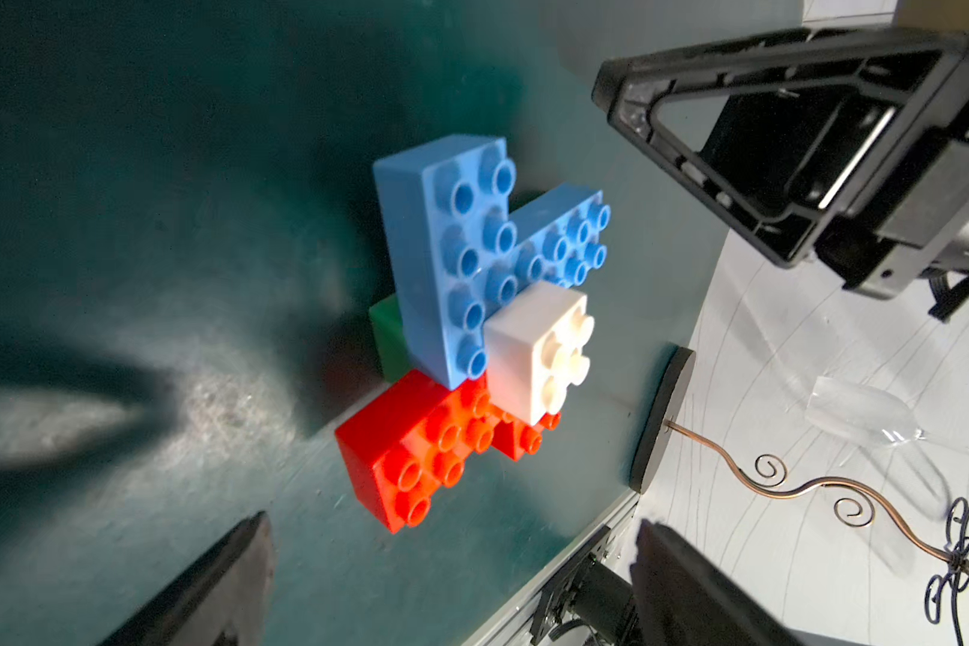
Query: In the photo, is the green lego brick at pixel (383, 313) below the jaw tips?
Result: no
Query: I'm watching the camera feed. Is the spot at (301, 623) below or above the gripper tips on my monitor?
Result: below
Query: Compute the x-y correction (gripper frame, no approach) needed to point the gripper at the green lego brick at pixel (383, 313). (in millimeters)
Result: left by 25; up by 29
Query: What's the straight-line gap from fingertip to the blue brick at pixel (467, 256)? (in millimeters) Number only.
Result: 69
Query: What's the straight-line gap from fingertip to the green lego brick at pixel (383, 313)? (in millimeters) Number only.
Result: 71
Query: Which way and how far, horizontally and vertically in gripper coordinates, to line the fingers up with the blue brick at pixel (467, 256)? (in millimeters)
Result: right by 3; up by 53
